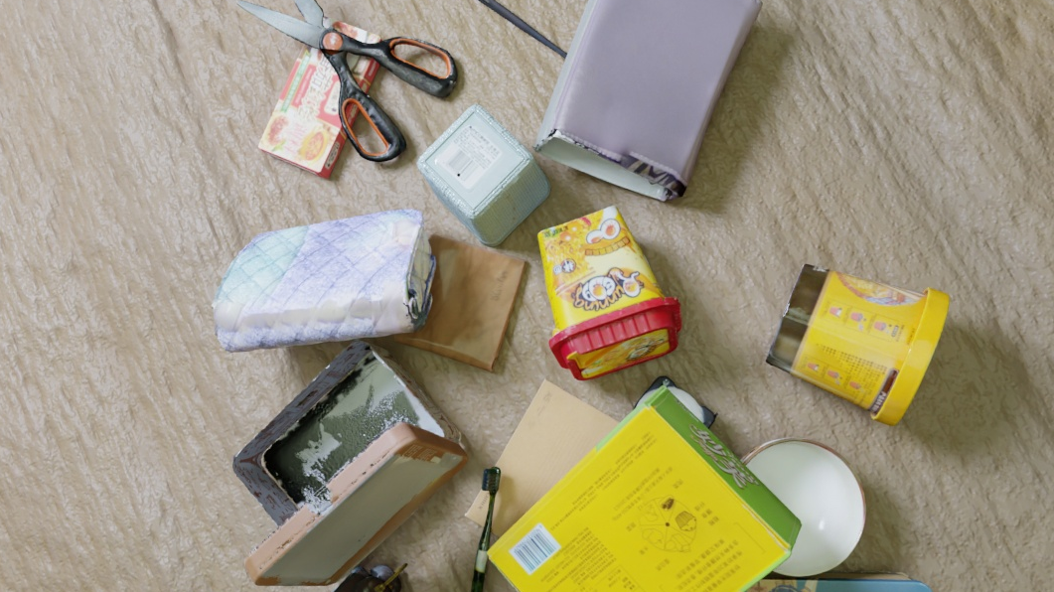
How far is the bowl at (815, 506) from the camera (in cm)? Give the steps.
Edge pixels: (787, 438), (826, 572)
Physical size ≈ 12.0 cm
Apparent size = √((826 − 787)² + (572 − 438)²) = 140 px
Focal length ≈ 910 px
Distance = focal length × physical size ÷ apparent size = 910 × 12.0 ÷ 140 = 78.0 cm
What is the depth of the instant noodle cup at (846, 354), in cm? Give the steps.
Edge pixels: (786, 307), (928, 366)
Physical size ≈ 13.0 cm
Apparent size = √((928 − 786)² + (366 − 307)²) = 154 px
Distance = focal length × physical size ÷ apparent size = 910 × 13.0 ÷ 154 = 76.8 cm
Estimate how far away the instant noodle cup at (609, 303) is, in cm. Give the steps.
Edge pixels: (581, 216), (631, 367)
Physical size ≈ 14.2 cm
Apparent size = √((631 − 581)² + (367 − 216)²) = 159 px
Distance = focal length × physical size ÷ apparent size = 910 × 14.2 ÷ 159 = 81.3 cm
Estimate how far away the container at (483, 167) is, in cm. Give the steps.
Edge pixels: (442, 133), (526, 218)
Physical size ≈ 11.1 cm
Apparent size = √((526 − 442)² + (218 − 133)²) = 120 px
Distance = focal length × physical size ÷ apparent size = 910 × 11.1 ÷ 120 = 84.2 cm
